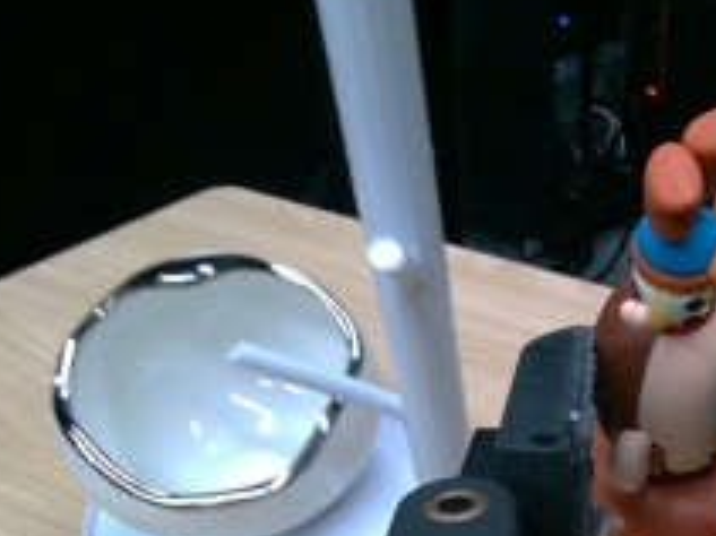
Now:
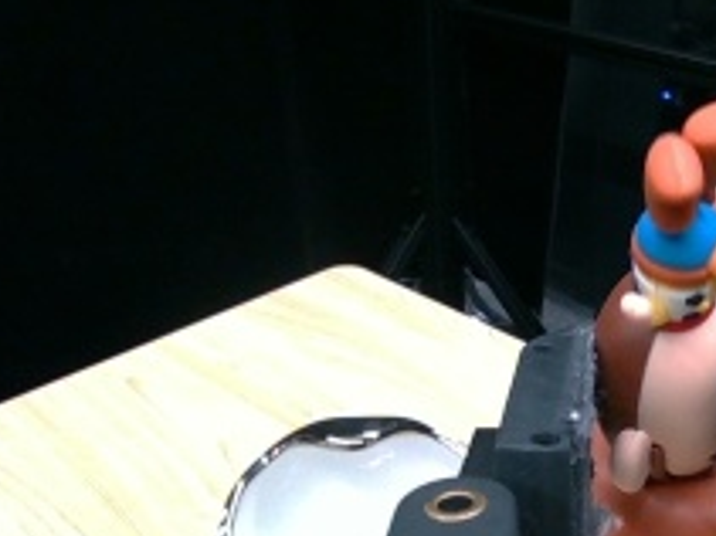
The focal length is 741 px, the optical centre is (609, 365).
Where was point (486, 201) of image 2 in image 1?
hidden
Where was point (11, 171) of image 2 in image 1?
out of view
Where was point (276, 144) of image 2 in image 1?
[151, 97]
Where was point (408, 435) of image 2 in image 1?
[246, 272]
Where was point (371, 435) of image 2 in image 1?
[203, 271]
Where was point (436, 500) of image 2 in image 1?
on the gripper
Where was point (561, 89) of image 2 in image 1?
[450, 18]
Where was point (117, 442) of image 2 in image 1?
out of view
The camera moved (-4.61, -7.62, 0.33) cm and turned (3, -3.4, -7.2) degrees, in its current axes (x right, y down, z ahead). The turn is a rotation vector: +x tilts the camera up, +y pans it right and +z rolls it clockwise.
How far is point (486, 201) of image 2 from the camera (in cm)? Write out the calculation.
Match in image 1: hidden, so can't triangulate
Depth ≈ 165.2 cm
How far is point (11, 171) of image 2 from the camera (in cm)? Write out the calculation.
Match in image 1: out of view, so can't triangulate
Depth ≈ 89.4 cm
